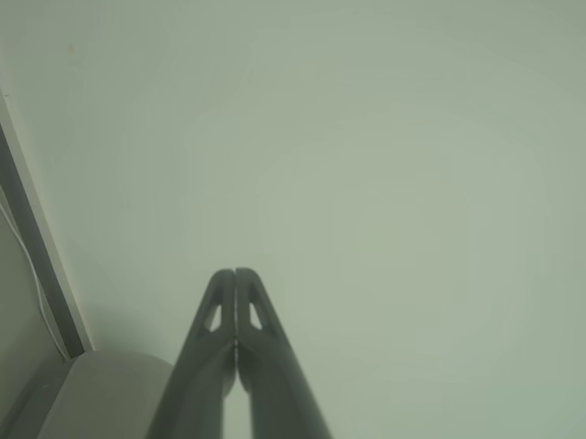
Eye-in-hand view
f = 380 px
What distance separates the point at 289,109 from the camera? Looks like 69 cm.
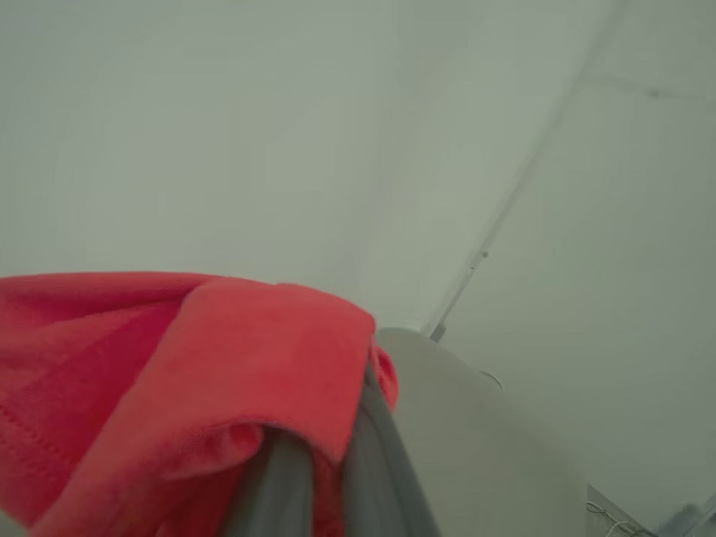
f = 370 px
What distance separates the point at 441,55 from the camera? Looks like 65 cm.
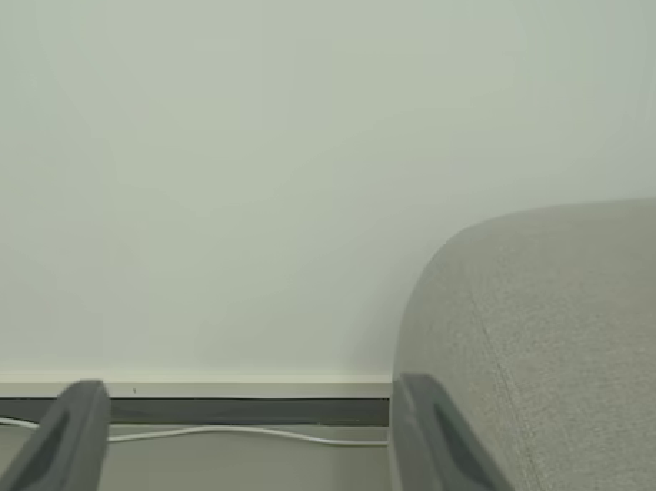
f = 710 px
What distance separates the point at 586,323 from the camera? Looks like 42 cm.
